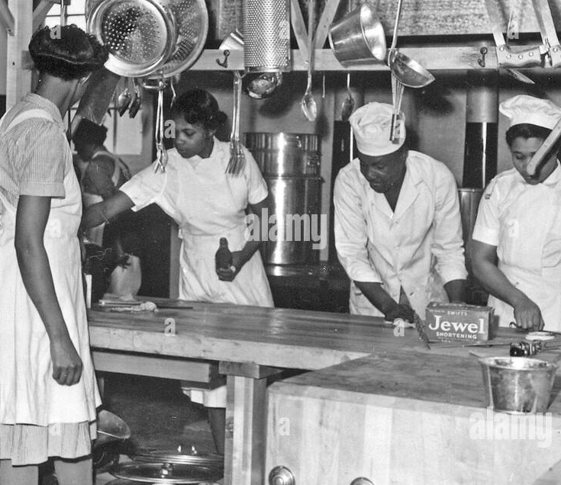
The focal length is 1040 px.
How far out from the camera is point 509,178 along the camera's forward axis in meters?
3.96

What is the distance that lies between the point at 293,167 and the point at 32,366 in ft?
8.38

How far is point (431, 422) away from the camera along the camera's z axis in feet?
7.03

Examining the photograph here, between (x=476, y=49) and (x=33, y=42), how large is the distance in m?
1.36

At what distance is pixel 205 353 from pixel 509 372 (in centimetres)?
124

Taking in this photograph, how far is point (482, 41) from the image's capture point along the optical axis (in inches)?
202

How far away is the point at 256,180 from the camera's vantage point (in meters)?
4.36

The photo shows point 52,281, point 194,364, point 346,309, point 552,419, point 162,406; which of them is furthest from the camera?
point 162,406

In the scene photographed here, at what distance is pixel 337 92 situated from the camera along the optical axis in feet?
20.1

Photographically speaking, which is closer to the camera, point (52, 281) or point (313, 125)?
point (52, 281)

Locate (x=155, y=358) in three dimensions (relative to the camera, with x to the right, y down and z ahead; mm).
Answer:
(-437, 404, 3615)

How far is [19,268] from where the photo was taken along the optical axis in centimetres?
290

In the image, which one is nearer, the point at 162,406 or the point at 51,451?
the point at 51,451

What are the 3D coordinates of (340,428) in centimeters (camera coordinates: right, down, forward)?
(13, 40, 221)

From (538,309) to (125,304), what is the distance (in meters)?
1.45

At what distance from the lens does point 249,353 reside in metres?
3.03

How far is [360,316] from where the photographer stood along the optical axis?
3.75 metres

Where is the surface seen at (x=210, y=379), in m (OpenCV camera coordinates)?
(-0.24, 0.47, 3.53)

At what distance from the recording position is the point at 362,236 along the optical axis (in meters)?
4.19

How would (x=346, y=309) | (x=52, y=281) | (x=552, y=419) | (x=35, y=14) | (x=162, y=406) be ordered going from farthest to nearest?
1. (x=162, y=406)
2. (x=346, y=309)
3. (x=35, y=14)
4. (x=52, y=281)
5. (x=552, y=419)

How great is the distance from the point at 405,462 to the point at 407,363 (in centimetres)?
57

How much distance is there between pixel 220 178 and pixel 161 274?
2551 mm

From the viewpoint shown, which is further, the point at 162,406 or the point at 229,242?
the point at 162,406
